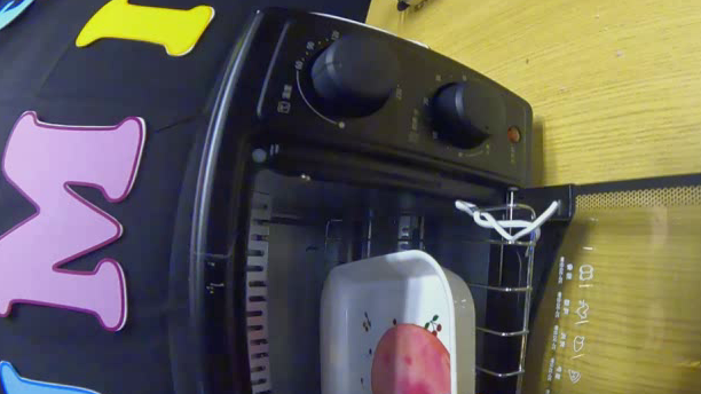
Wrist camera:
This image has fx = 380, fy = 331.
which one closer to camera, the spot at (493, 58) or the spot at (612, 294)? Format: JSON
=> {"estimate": "spot at (612, 294)"}
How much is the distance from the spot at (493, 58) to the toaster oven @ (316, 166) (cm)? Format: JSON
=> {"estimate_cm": 22.0}
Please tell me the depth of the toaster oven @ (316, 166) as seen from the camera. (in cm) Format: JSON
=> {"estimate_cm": 14.8}
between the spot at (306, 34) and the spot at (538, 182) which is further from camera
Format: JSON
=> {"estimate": "spot at (538, 182)"}
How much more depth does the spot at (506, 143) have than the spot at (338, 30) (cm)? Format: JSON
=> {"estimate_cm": 3.5}
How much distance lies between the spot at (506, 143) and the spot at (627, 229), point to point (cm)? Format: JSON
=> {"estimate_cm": 8.6}
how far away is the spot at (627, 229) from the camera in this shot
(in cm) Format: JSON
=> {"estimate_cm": 15.9}
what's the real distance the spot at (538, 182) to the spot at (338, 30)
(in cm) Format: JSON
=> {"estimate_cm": 16.4}
